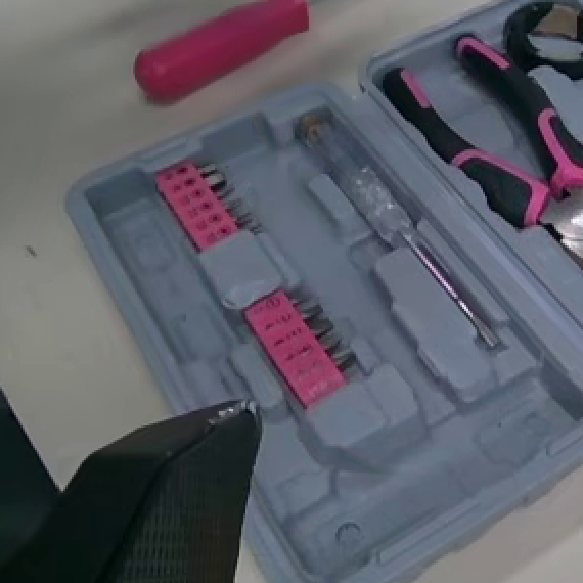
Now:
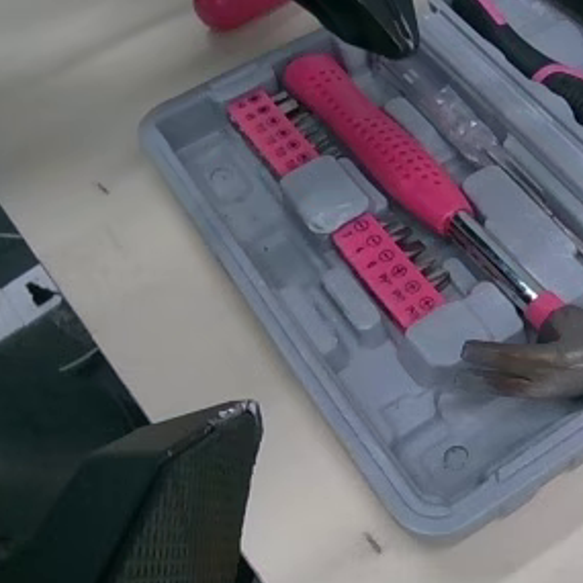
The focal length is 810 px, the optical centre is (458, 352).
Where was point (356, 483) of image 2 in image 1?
[250, 558]
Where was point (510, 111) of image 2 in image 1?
[425, 195]
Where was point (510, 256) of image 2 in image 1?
[413, 339]
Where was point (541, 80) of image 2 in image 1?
[458, 165]
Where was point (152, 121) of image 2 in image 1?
[80, 189]
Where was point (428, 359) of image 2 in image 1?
[325, 438]
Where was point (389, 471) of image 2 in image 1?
[279, 549]
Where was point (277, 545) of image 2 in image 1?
out of view
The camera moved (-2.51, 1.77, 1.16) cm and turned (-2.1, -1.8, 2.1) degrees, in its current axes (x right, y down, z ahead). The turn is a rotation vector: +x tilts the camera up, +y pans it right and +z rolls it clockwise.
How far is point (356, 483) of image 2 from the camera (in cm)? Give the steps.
In image 1: (250, 558)
Lens distortion: small
Without the rotation = (250, 558) rotated by (2.1, 1.8, -2.1) degrees = (286, 532)
Disparity in x = 286 - 356 = -70 px
Pixels from centre = 286 - 458 = -172 px
Depth = (focal length * move right - pixels from centre * move ahead) / disparity = (810 * (-2.51) - (-172) * 1.16) / (-70) = (-2033.1 - (-199.52)) / (-70) = -1833.58 / (-70) = 26.2 cm
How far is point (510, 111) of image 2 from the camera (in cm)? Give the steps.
In image 1: (425, 195)
Lens distortion: small
Without the rotation = (425, 195) rotated by (2.1, 1.8, -2.1) degrees = (444, 165)
Disparity in x = 444 - 510 = -66 px
Pixels from centre = 444 - 458 = -14 px
Depth = (focal length * move right - pixels from centre * move ahead) / disparity = (810 * (-2.51) - (-14) * 1.16) / (-66) = (-2033.1 - (-16.24)) / (-66) = -2016.86 / (-66) = 30.6 cm
